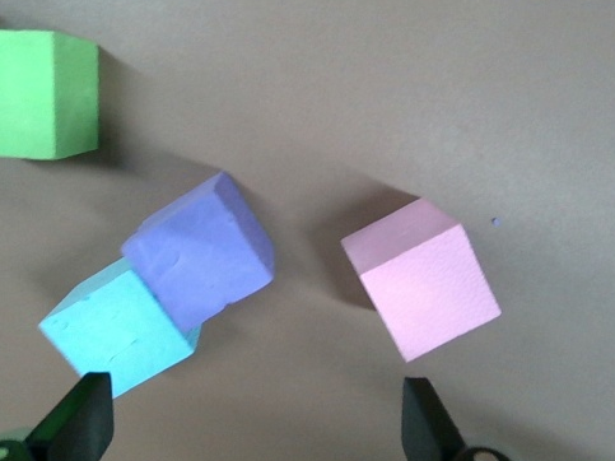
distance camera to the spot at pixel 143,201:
0.305 m.
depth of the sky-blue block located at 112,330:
0.265 m.
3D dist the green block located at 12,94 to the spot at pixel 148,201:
0.100 m.
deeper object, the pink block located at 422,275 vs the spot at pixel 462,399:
The spot at pixel 462,399.
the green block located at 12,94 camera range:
0.226 m.
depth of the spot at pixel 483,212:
0.323 m.
